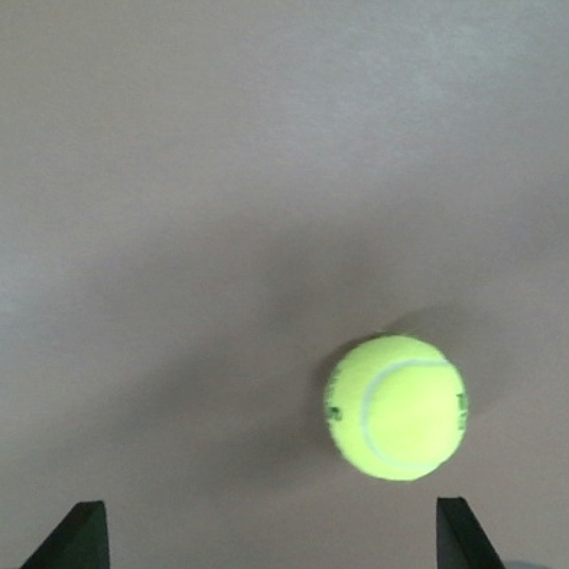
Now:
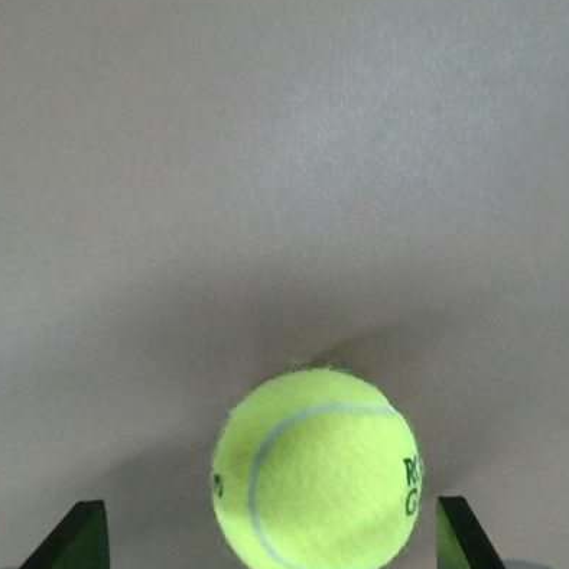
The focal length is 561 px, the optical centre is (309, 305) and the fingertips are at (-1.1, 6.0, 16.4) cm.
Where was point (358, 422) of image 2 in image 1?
[427, 371]
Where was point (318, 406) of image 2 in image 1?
[400, 362]
